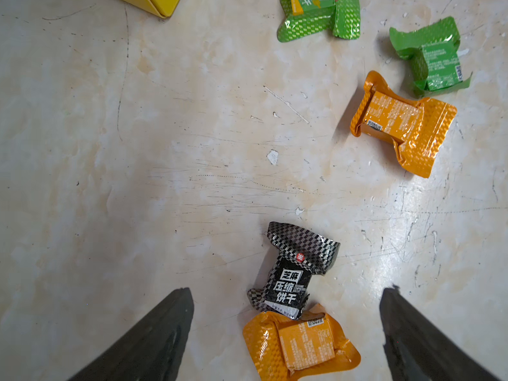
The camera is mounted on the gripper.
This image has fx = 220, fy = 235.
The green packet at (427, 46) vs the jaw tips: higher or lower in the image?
Higher.

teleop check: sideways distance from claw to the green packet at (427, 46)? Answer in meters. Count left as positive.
-0.133

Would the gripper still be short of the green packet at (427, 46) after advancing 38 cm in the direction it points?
Nope.

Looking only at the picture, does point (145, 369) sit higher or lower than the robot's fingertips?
Lower.

